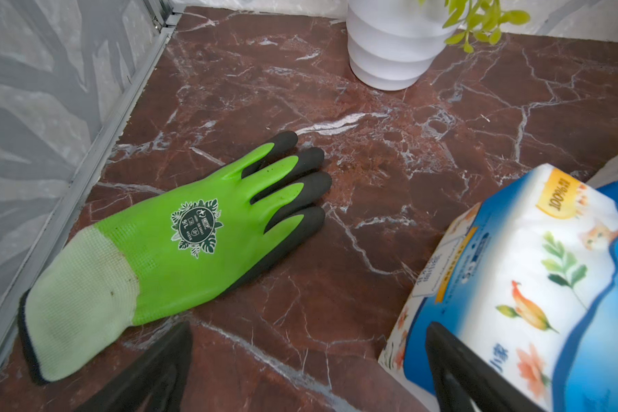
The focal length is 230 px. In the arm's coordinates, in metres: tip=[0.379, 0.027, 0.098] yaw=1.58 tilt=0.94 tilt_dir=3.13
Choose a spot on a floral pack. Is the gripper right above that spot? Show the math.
Floral pack: at (517, 278)
Spot straight below the gripper: (307, 333)
Offset right in the picture ≈ 0.091 m
Offset up in the picture ≈ 0.021 m
Picture right, in the arm's axes = (cos(yaw), sin(yaw)) = (cos(1.58), sin(1.58)) = (-0.009, 1.000)
Picture up, in the arm's axes = (-sin(yaw), cos(yaw)) = (-1.000, -0.009)
Move = offset right * picture right + offset up * picture up = 0.091 * (-0.009, 1.000) + 0.021 * (-1.000, -0.009) = (-0.022, 0.091) m
Target = tip + move = (0.379, 0.027) + (-0.022, 0.091) = (0.357, 0.118) m
Distance to move = sqrt((-0.022)^2 + 0.091^2) = 0.094 m
Lined up (within 0.02 m)? 0.094 >= 0.02, so no
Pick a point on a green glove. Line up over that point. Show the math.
Green glove: at (182, 232)
Spot straight below the gripper: (307, 333)
Offset right in the picture ≈ -0.099 m
Offset up in the picture ≈ 0.067 m
Picture right, in the arm's axes = (cos(yaw), sin(yaw)) = (cos(1.58), sin(1.58)) = (-0.009, 1.000)
Picture up, in the arm's axes = (-sin(yaw), cos(yaw)) = (-1.000, -0.009)
Move = offset right * picture right + offset up * picture up = -0.099 * (-0.009, 1.000) + 0.067 * (-1.000, -0.009) = (-0.066, -0.100) m
Target = tip + move = (0.379, 0.027) + (-0.066, -0.100) = (0.313, -0.073) m
Distance to move = sqrt((-0.066)^2 + (-0.100)^2) = 0.120 m
Lined up before the move (within 0.02 m)? 0.120 >= 0.02, so no
